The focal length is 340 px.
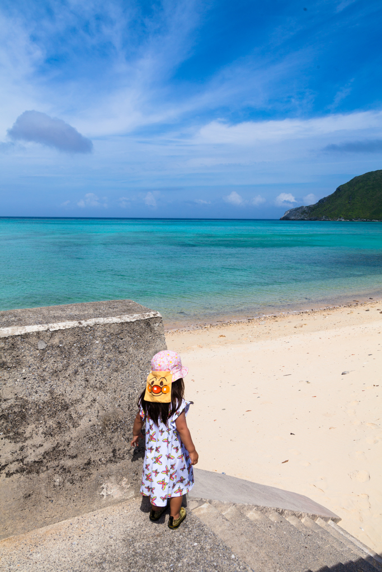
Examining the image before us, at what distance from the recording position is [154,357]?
230 cm

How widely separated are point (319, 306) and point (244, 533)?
13463 millimetres

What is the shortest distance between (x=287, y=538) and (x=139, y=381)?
1.54m

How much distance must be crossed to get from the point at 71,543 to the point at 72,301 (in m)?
14.0

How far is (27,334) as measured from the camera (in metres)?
2.01

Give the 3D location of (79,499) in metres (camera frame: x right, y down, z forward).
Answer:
(-0.75, 1.44, 2.27)

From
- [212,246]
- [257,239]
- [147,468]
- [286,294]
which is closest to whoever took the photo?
[147,468]

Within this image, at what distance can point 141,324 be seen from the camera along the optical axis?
239 centimetres

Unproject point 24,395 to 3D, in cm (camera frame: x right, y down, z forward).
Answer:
(-100, 65, 201)

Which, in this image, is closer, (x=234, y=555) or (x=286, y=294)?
(x=234, y=555)

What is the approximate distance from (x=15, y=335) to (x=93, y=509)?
1351mm

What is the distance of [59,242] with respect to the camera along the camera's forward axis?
1881 inches

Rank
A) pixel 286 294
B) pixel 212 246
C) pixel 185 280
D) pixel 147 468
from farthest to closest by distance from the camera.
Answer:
pixel 212 246 > pixel 185 280 > pixel 286 294 > pixel 147 468

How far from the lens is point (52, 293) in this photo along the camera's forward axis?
17188mm

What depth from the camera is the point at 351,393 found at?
5.57 meters

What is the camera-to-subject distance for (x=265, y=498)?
3.12 meters

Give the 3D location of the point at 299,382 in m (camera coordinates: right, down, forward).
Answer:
(2.03, 1.81, 6.31)

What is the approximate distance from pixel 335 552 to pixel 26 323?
263cm

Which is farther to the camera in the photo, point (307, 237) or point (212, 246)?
point (307, 237)

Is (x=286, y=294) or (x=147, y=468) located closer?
(x=147, y=468)

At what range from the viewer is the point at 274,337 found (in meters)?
10.2

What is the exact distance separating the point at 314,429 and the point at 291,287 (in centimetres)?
1484

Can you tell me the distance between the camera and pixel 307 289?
60.8ft
